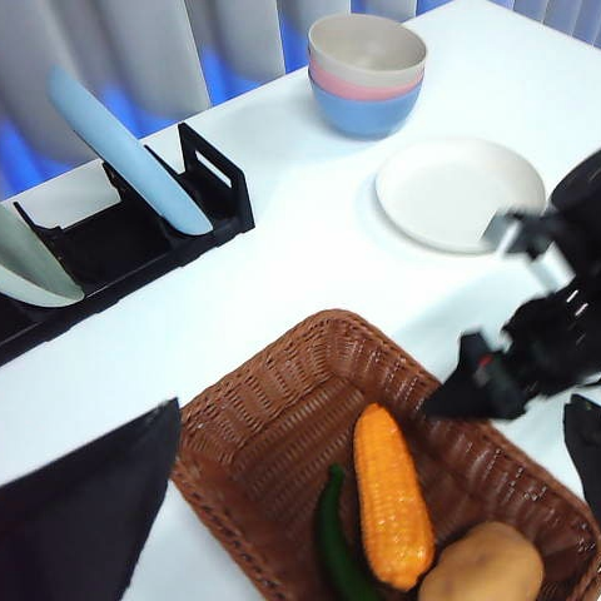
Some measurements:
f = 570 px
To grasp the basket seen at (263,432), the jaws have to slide left.
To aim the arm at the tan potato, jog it 8 centimetres to the right and 22 centimetres down.
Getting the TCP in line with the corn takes 1 centimetre to the right and 21 centimetres down.
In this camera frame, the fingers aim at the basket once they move down.
